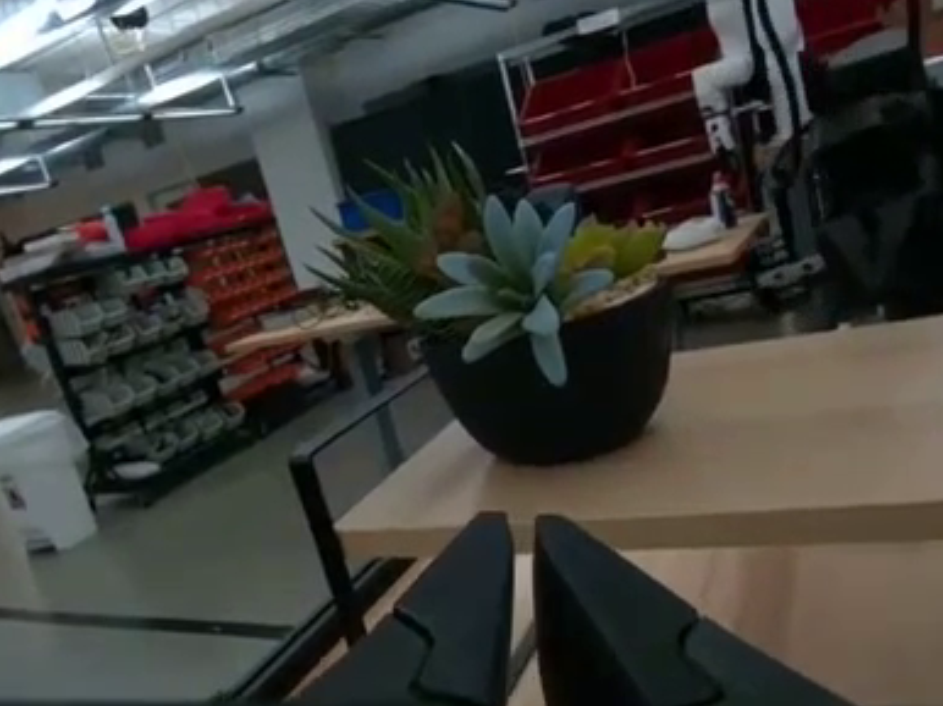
For this frame, decide whether the end effector is aligned with the potted plant at 528,316 to within 2.2 cm. Answer: yes
What's the remaining forward stroke to the potted plant at 528,316? Answer: about 16 cm
